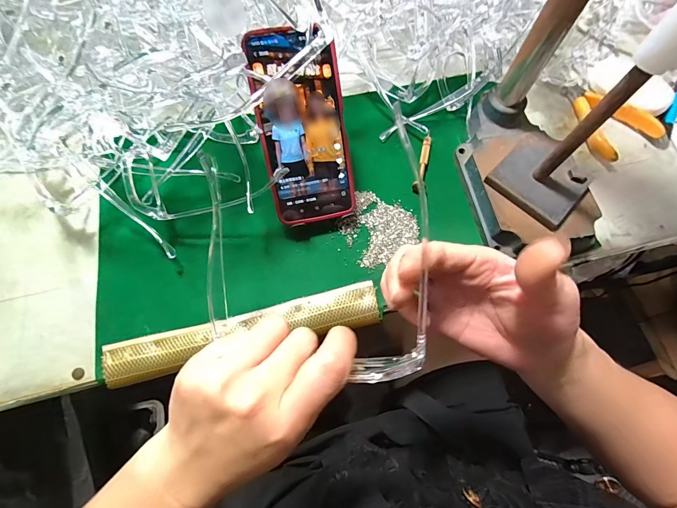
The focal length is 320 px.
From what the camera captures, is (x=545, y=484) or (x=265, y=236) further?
(x=265, y=236)

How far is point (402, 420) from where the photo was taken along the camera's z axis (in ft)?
1.396

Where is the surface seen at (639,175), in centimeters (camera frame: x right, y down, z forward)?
(35.5, -9.3, 38.4)

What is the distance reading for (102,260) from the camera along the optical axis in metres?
0.334

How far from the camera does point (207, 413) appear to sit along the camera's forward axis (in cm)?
16.2

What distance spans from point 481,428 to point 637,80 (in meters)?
0.391

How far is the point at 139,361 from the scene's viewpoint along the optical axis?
0.296 m

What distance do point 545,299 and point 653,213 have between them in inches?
12.02

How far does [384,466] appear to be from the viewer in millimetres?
375

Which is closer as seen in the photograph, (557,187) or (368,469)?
(557,187)

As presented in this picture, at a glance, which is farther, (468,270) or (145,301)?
(145,301)

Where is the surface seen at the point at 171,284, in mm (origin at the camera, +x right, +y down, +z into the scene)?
(-168, 30, 326)

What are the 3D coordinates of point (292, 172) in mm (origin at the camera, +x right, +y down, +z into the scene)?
(-45, -79, 315)

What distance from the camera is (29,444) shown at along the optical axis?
1.546ft

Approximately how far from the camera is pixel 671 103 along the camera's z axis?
15.67 inches

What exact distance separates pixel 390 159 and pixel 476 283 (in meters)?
0.217

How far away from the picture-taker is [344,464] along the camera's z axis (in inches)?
15.24

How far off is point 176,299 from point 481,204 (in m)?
0.328

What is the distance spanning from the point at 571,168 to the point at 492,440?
33.1cm

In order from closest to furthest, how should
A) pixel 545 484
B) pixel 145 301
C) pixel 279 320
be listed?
pixel 279 320 < pixel 545 484 < pixel 145 301

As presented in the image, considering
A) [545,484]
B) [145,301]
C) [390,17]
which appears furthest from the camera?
[390,17]

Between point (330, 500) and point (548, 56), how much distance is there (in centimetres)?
50.1

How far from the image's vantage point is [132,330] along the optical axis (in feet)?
1.003
